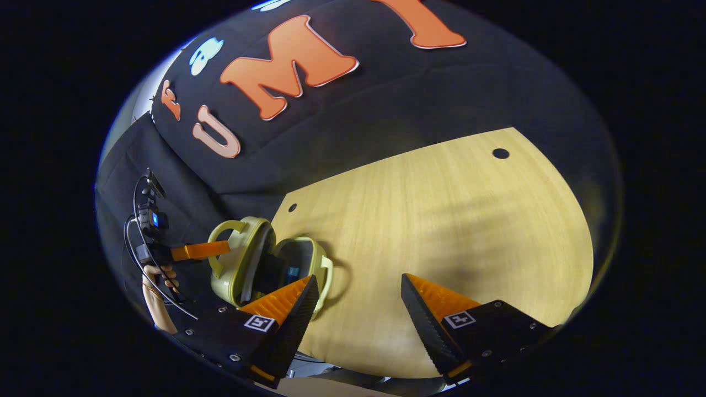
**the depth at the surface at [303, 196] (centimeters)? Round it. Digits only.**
81

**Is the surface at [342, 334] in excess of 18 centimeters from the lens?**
yes

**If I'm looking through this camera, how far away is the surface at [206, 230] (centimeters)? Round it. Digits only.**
74

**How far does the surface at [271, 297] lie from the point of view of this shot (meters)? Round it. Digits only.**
0.10

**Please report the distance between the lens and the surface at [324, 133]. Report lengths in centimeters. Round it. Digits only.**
53

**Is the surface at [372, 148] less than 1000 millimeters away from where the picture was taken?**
yes

